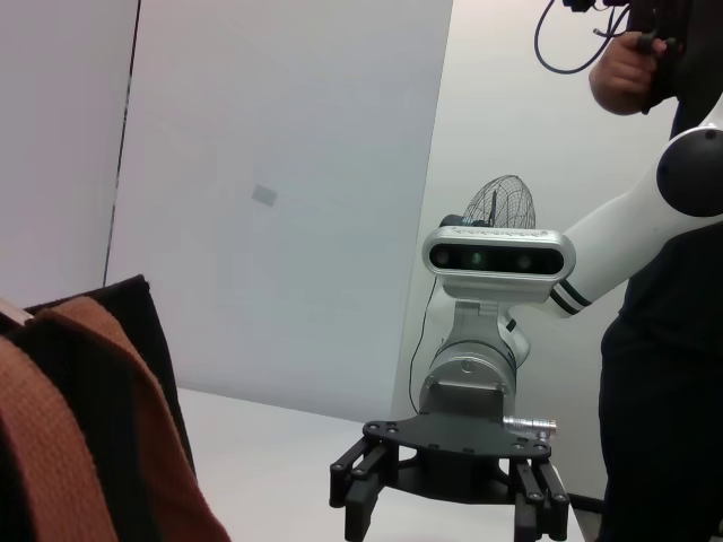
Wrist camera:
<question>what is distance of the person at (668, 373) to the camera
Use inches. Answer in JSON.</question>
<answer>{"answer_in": 37.3}</answer>
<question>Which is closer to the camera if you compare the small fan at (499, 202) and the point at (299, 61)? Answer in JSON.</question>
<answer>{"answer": "point at (299, 61)"}</answer>
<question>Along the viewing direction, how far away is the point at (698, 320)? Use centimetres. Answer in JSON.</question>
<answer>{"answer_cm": 90.6}</answer>
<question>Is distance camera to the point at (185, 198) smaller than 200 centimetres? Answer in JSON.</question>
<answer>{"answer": true}</answer>
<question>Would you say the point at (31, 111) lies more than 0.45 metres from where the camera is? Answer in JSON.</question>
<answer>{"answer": true}</answer>
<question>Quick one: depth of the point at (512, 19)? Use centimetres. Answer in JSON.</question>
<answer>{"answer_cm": 208.5}</answer>
